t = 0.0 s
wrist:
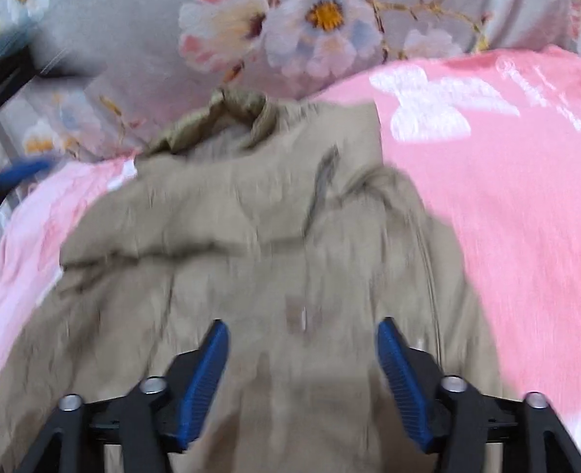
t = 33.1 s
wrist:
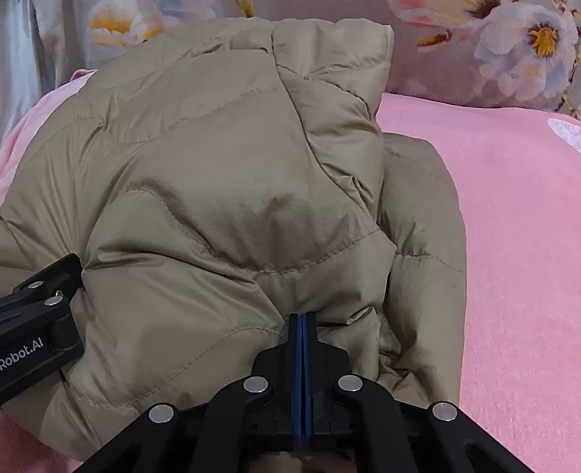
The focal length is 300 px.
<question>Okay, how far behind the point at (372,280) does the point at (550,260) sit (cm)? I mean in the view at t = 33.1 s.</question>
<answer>5.6 cm</answer>
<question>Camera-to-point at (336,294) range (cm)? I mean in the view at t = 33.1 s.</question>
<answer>10.7 cm</answer>
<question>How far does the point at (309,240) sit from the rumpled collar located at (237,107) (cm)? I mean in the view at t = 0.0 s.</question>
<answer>27.8 cm</answer>
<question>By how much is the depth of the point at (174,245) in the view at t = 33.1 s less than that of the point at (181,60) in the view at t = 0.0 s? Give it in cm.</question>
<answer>35.7 cm</answer>
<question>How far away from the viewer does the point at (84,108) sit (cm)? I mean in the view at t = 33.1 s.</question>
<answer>13.9 cm</answer>
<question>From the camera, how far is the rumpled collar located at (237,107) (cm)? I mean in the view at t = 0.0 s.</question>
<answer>40.6 cm</answer>
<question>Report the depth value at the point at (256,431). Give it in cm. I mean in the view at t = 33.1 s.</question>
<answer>6.0 cm</answer>
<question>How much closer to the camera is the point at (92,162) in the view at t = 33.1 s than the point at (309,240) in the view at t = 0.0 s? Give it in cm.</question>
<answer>9.9 cm</answer>
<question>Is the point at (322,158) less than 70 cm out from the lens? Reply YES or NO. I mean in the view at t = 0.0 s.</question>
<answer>YES</answer>
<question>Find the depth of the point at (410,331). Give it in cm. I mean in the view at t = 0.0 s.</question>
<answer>13.3 cm</answer>
